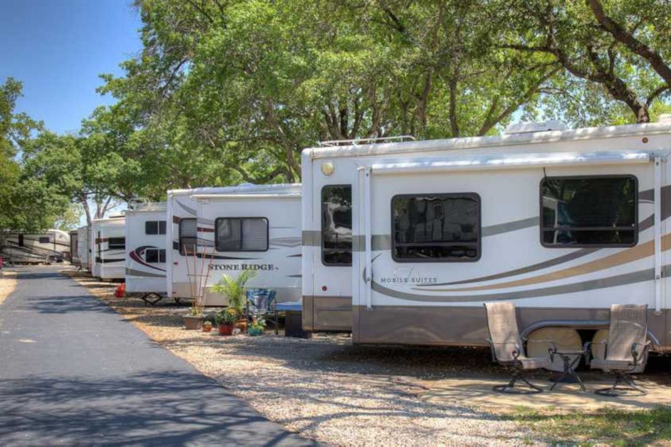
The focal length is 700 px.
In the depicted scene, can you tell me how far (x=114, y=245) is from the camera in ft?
86.7

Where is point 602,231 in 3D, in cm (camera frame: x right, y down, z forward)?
(311, 9, 819)

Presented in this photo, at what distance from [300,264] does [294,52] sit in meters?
5.63

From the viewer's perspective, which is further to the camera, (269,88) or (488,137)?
(269,88)

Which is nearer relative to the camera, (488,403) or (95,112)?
(488,403)

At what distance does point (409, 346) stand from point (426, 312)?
245cm

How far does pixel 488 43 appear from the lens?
11695 mm

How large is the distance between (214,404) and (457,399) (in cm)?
249

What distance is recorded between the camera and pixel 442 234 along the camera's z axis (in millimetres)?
8688

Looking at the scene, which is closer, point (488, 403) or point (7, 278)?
point (488, 403)

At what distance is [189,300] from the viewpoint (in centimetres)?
1773

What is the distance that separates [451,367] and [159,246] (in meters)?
11.8

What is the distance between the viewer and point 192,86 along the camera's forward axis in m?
18.3

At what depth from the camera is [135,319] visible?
15.7m

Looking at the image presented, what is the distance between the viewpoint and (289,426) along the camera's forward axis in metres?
6.12

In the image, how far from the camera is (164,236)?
19.5 m

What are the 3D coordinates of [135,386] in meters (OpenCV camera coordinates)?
(-2.24, 1.83, 7.84)

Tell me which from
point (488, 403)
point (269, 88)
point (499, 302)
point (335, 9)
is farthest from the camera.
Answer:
point (269, 88)

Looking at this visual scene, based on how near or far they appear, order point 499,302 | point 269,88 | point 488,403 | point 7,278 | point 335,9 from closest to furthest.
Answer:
point 488,403
point 499,302
point 335,9
point 269,88
point 7,278

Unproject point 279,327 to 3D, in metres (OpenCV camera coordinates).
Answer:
(-1.13, 2.10, 14.16)

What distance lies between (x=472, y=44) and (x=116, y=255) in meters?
18.8

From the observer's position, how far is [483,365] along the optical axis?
375 inches

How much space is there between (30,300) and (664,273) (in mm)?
18479
